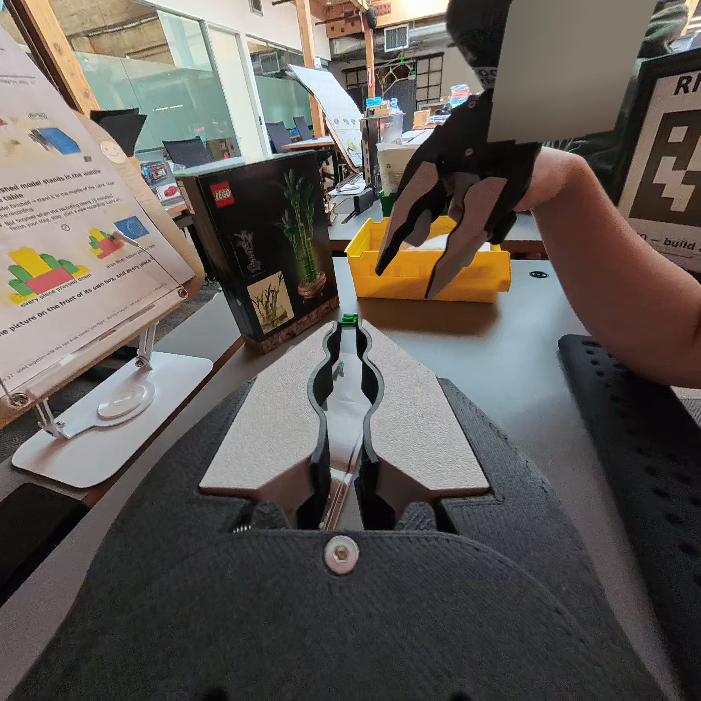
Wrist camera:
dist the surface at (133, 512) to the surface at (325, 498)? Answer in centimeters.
25.7 cm

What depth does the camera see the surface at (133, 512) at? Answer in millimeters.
60 mm

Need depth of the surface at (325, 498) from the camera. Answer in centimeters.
29.0 cm

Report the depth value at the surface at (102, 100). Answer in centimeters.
345.4 cm

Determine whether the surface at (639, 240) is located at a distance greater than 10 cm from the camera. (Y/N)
Y

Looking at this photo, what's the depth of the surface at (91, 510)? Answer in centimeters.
31.2 cm

